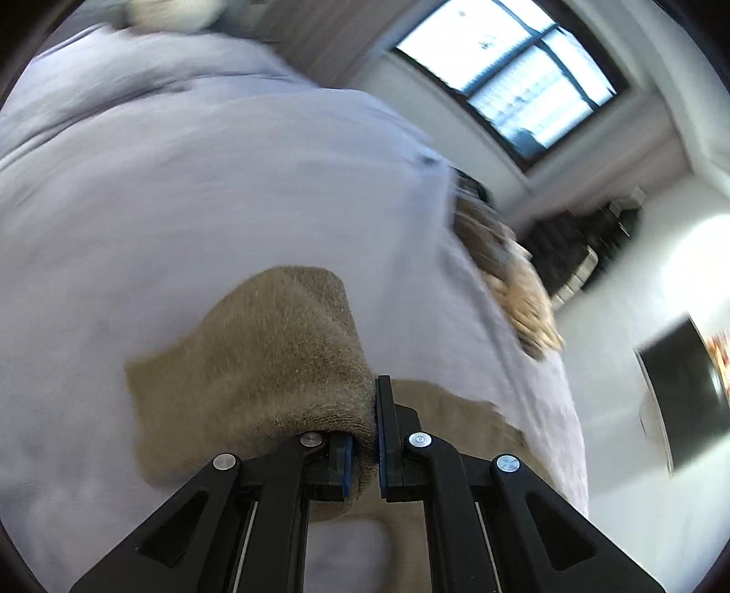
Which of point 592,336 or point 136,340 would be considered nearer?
point 136,340

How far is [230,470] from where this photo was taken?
0.187ft

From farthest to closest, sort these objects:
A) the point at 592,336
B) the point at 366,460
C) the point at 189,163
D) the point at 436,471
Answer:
the point at 592,336, the point at 189,163, the point at 366,460, the point at 436,471

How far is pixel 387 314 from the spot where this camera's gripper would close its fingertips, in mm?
218

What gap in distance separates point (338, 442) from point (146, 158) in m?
0.33

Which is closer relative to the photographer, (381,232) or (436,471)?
(436,471)

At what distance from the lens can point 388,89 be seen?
54.49 inches

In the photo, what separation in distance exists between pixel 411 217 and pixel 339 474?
48.6cm

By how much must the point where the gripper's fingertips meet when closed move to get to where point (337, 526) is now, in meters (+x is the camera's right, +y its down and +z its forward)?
(-0.023, 0.140, 0.047)

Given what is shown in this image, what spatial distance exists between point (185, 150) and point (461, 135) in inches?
72.25

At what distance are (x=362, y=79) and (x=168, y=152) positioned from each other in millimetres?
1744

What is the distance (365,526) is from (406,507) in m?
0.05

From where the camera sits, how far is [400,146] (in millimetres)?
674

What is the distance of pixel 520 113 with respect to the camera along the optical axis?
4.519 feet

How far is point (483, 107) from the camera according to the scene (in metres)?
1.42

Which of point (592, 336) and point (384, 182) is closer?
point (384, 182)

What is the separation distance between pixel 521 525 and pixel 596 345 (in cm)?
195.9

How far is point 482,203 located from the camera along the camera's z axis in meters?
0.68

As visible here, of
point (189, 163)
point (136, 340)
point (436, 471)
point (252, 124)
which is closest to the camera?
point (436, 471)

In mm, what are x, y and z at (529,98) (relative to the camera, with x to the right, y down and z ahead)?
(1156, -1496, 1278)

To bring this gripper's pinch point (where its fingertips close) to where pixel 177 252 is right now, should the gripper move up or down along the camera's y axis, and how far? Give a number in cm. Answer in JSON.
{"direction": "up", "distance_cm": 8.4}

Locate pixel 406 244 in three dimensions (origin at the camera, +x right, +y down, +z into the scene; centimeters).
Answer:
(6.7, -10.9, 44.6)

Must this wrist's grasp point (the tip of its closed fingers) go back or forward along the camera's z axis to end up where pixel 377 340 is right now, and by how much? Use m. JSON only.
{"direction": "forward", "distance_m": 0.184}

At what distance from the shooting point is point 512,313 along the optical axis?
0.64 meters

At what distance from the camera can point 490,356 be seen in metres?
0.47

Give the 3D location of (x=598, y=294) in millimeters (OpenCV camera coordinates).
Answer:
(1634, -117, 1456)

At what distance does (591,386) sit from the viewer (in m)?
1.25
